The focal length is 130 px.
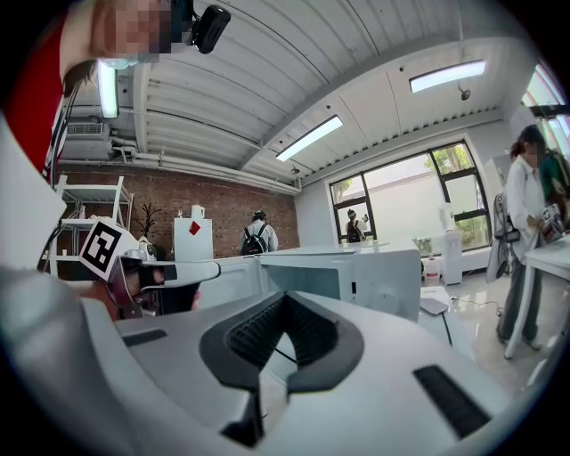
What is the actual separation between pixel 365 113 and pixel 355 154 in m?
1.023

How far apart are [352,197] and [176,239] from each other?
3.253 m

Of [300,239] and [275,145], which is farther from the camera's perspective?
[300,239]

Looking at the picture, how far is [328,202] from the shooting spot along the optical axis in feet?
10.032

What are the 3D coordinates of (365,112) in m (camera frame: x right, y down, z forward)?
(1.191, -1.684, 1.453)

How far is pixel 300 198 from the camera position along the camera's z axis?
3653 mm

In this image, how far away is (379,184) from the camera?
2371 millimetres

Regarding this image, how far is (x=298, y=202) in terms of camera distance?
369.3cm

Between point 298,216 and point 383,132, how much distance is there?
2.737 meters

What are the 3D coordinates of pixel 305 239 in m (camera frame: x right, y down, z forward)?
(0.553, 0.330, 3.501)

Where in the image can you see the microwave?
(357, 272)

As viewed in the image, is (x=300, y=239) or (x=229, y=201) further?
(x=300, y=239)

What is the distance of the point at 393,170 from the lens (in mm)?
2153

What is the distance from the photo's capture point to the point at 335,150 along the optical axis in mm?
2404

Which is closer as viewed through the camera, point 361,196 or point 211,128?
point 211,128

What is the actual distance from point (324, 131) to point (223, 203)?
2.088 metres

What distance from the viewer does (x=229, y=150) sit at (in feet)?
6.873

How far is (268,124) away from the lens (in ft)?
5.498
